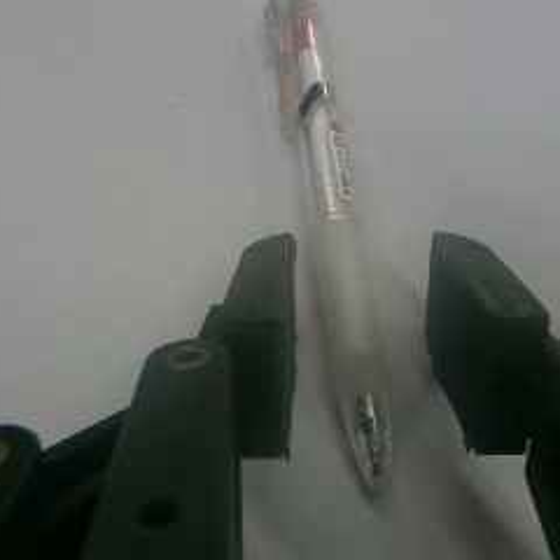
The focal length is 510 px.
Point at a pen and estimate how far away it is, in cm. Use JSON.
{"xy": [355, 346], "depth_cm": 9.8}
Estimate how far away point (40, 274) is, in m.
0.115
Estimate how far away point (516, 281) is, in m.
0.080
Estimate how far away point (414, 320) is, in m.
0.111
